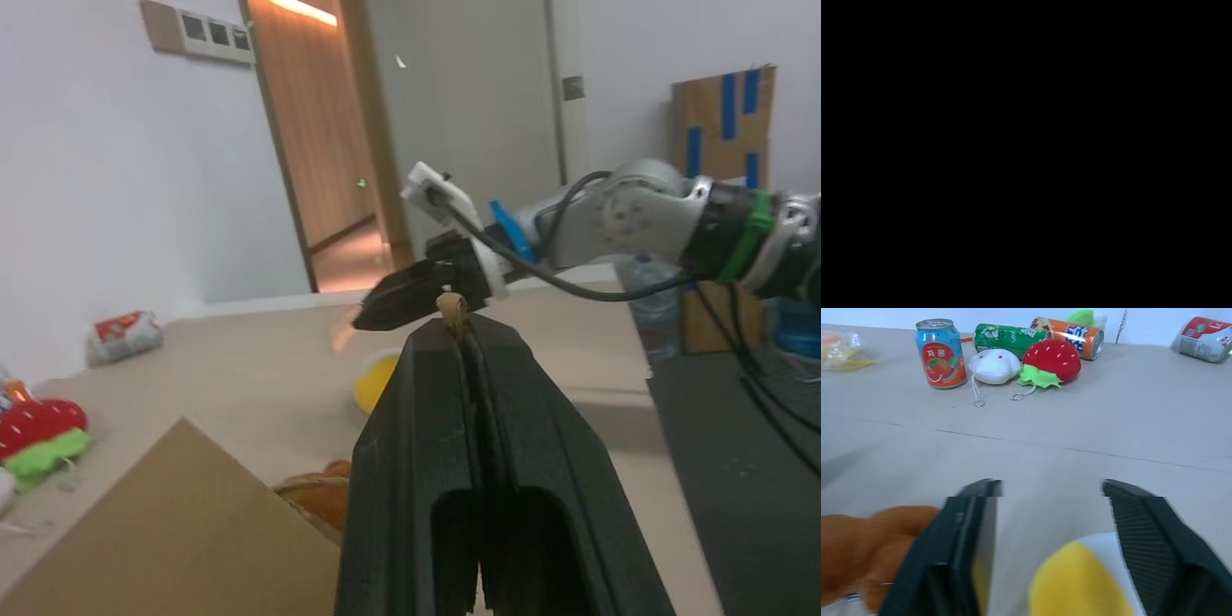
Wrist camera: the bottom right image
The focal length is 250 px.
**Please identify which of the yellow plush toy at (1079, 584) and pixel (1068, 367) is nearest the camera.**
The yellow plush toy at (1079, 584).

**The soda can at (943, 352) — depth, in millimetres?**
363 millimetres.

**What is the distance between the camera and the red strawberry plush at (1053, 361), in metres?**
0.383 metres.

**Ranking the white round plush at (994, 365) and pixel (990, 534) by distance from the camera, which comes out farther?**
The white round plush at (994, 365).

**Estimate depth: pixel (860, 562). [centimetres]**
15.4 centimetres.

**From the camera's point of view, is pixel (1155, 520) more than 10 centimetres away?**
No.

